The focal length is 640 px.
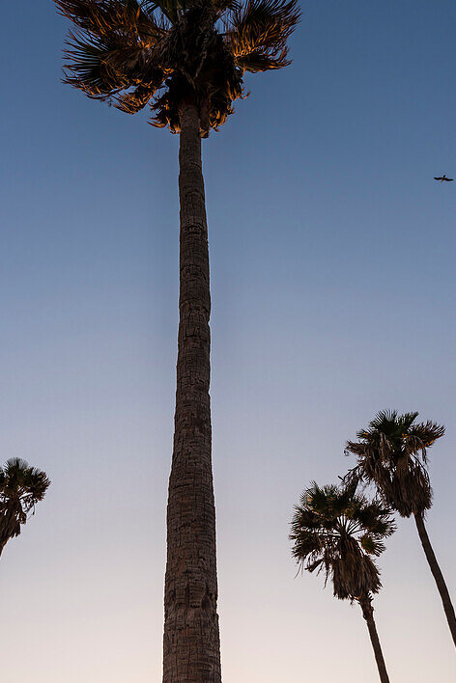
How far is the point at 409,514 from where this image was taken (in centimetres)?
1994

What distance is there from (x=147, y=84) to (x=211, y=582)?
29.1ft

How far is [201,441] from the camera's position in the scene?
699 centimetres

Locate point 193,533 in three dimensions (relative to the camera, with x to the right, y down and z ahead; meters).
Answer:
(-0.34, 1.91, 6.25)

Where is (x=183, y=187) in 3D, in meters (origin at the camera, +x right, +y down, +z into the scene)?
(-0.65, -2.22, 9.39)

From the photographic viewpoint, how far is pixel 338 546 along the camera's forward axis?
72.5 ft

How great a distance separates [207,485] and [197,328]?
2.09m

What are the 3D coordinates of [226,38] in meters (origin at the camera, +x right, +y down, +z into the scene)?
(-0.02, -5.35, 11.57)

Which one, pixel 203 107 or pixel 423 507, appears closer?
pixel 203 107

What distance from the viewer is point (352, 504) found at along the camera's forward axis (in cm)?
2247

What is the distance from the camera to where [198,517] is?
638cm

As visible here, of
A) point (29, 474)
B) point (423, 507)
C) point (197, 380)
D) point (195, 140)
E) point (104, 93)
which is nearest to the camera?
point (197, 380)

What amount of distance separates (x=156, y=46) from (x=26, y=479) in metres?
18.1

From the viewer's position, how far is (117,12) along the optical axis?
11.1 m

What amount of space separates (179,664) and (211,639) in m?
0.37

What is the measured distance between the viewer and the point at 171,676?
214 inches

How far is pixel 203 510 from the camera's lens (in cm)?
645

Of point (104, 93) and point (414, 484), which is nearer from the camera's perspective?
point (104, 93)

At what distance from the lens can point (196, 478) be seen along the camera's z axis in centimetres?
666

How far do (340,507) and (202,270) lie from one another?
1621 centimetres

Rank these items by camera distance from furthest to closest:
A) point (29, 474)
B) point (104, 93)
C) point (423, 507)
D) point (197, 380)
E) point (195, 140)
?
point (29, 474), point (423, 507), point (104, 93), point (195, 140), point (197, 380)

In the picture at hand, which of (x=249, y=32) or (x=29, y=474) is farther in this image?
(x=29, y=474)

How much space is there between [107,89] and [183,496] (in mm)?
8405
